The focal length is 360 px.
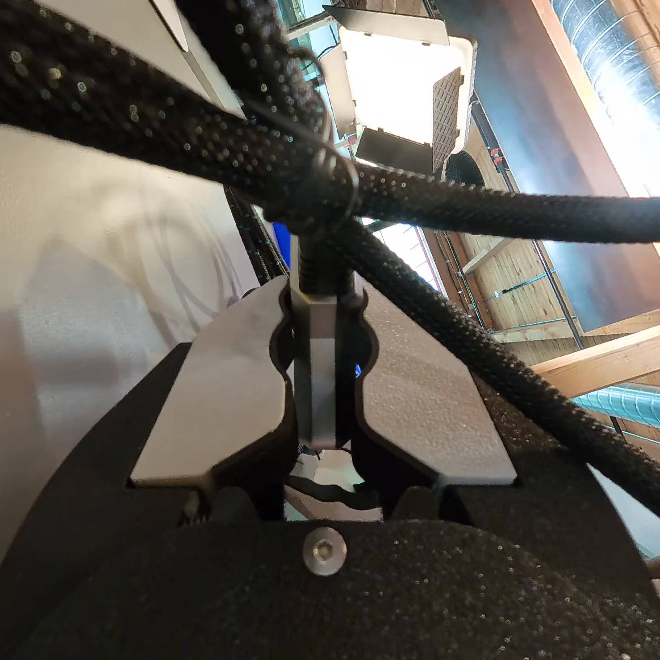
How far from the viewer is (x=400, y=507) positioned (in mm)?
60

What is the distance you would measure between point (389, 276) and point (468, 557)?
0.148 feet

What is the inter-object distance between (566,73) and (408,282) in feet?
9.634

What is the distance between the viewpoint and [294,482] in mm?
229

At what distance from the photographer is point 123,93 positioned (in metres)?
0.040

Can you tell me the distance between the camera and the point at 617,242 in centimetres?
6.3

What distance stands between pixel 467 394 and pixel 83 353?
0.112m

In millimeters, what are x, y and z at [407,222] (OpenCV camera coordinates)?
(14, -20, 64)

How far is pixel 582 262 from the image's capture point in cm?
203.9

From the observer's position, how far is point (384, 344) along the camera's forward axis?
9.3cm

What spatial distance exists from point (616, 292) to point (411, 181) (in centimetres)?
250.1

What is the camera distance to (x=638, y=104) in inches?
58.85

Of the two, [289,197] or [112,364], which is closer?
[289,197]

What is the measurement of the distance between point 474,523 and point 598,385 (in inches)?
85.09

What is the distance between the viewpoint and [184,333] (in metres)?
0.181

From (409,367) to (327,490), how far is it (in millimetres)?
174

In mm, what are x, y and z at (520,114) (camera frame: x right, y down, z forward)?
(1161, -1315, 2115)

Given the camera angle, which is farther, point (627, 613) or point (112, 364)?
point (112, 364)

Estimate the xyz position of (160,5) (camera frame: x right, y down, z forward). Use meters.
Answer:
(-0.162, -0.311, 0.322)

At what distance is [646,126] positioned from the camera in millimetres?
1498
